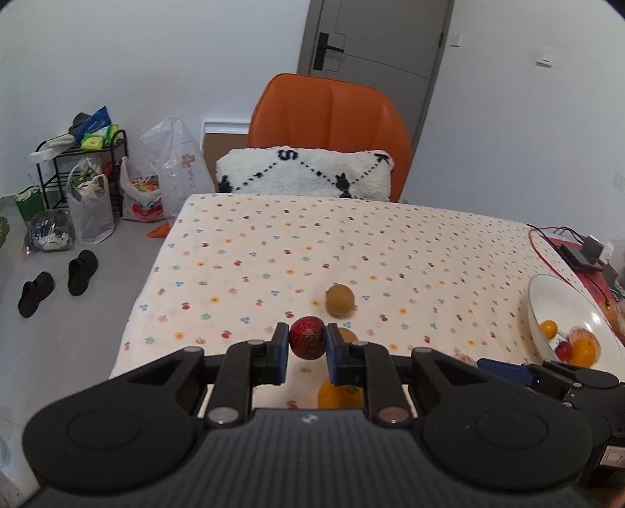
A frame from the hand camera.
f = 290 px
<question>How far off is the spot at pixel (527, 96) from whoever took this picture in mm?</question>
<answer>875 millimeters</answer>
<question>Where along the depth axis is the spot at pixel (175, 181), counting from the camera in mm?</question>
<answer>1373 millimeters</answer>
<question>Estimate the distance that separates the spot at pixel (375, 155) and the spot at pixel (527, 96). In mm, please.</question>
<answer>924 millimeters</answer>
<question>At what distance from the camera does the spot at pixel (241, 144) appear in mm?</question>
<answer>1549 millimeters</answer>
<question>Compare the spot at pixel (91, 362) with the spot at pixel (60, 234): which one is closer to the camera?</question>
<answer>the spot at pixel (91, 362)</answer>
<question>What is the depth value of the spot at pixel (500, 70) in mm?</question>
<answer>991 millimeters</answer>
